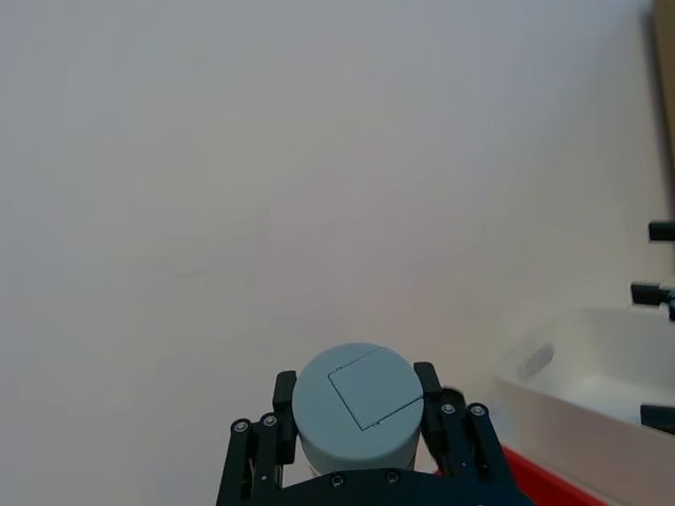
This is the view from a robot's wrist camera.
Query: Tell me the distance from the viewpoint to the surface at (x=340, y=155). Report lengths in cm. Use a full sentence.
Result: The surface at (x=340, y=155) appears at a camera distance of 47.6 cm.
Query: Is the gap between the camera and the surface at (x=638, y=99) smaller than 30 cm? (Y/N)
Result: N
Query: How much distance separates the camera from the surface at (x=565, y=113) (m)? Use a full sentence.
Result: The depth of the surface at (x=565, y=113) is 0.635 m.
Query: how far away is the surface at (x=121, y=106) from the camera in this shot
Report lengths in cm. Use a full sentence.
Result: The surface at (x=121, y=106) is at a depth of 37.1 cm.
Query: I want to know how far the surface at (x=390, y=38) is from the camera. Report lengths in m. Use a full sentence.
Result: From where the picture was taken, the surface at (x=390, y=38) is about 0.491 m away.
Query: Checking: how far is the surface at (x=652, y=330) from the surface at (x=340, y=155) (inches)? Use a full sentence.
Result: The surface at (x=340, y=155) lies at a distance from the surface at (x=652, y=330) of about 17.4 in.
